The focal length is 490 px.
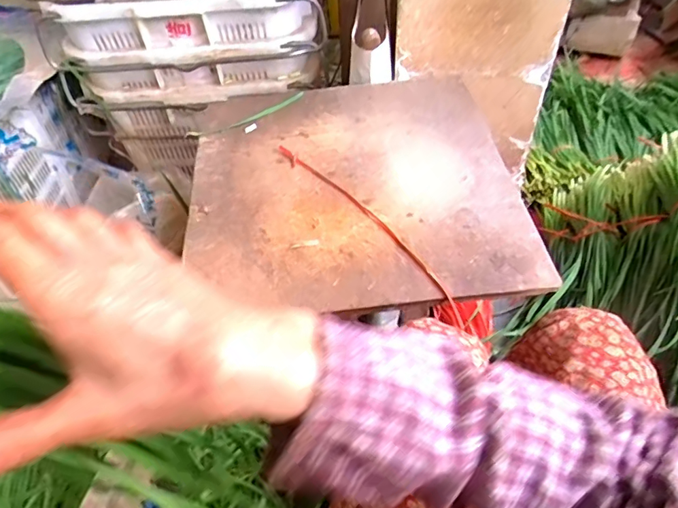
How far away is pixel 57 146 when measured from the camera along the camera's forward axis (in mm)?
1050

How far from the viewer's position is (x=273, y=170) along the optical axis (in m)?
0.679

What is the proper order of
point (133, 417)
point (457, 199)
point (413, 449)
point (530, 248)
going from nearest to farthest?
1. point (133, 417)
2. point (413, 449)
3. point (530, 248)
4. point (457, 199)

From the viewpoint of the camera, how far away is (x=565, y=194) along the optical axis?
41.37 inches

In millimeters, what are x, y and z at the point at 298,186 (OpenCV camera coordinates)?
(-55, -91, 659)

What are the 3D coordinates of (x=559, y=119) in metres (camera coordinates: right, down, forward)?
(0.541, -0.331, 1.205)

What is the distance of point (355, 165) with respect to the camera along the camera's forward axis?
66.9cm

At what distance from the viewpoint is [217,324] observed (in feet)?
0.666

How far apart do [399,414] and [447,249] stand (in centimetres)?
38.5

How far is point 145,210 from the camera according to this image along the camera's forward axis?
2.835ft

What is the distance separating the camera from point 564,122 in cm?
119.1

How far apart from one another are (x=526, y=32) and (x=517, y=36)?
1.4 centimetres

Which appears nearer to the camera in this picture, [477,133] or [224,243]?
[224,243]

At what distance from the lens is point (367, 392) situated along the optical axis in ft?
0.687

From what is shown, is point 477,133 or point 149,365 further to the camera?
point 477,133

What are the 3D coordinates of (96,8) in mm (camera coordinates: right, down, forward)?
(-394, -399, 796)

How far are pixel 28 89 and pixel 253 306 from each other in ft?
2.220

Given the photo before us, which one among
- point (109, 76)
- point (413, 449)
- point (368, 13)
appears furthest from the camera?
point (109, 76)

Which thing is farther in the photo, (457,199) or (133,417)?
(457,199)

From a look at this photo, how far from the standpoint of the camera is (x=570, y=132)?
46.06 inches

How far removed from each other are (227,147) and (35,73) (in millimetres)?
487

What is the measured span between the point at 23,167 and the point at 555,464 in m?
1.048

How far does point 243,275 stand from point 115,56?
546mm
